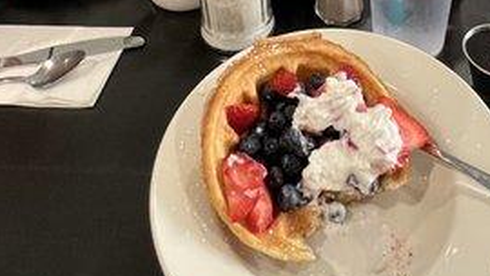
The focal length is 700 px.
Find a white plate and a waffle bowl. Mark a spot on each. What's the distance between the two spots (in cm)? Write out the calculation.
White plate: at (362, 260), depth ≈ 40.2 cm
Waffle bowl: at (227, 138), depth ≈ 43.1 cm
Offset across the image ≈ 10.7 cm
Depth offset = 43.1 - 40.2 = 2.9 cm
Straight-line distance = √(offset across the image² + depth offset²) = √(10.7² + 2.9²) = 11.1 cm
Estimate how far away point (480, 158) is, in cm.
41.5
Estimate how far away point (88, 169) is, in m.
0.460
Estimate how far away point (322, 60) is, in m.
0.467
